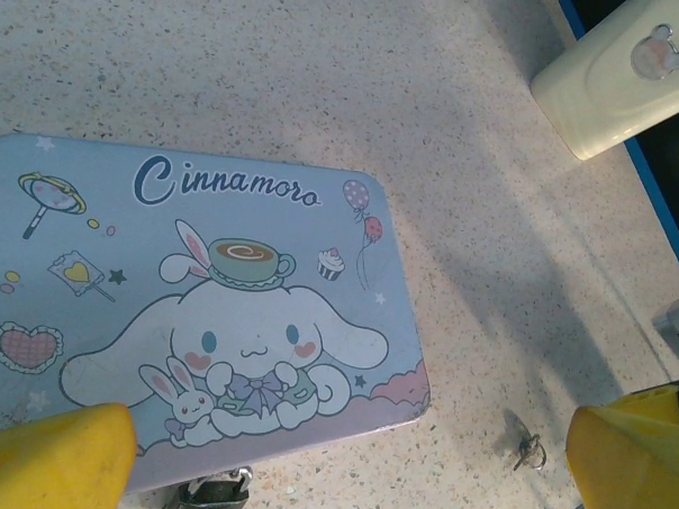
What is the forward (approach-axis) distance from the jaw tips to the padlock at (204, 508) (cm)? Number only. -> 5.2
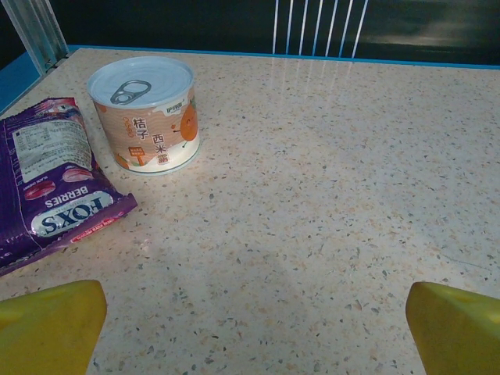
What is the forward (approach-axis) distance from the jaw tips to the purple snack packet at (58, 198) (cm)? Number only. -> 8.8
